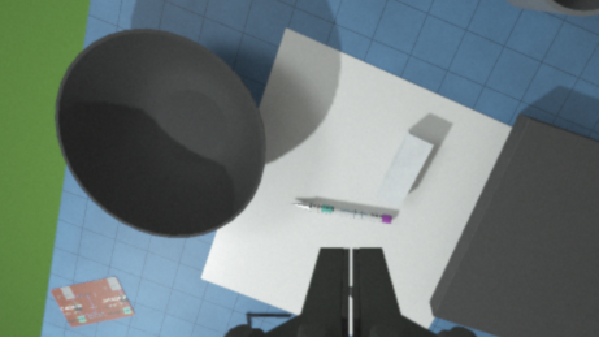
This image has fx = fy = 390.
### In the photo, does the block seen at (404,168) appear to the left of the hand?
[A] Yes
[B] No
B

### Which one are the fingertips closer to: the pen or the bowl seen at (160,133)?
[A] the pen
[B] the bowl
A

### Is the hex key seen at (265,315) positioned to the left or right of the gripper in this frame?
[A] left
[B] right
A

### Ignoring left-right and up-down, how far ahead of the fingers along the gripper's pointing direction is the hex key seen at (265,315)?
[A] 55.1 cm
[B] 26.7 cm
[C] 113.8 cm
B

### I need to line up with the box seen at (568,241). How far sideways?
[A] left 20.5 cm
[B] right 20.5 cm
B

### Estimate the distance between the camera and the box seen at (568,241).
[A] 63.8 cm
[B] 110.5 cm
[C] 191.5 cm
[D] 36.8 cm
D

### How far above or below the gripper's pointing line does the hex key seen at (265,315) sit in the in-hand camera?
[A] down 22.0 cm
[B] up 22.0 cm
A

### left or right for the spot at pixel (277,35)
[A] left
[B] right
A

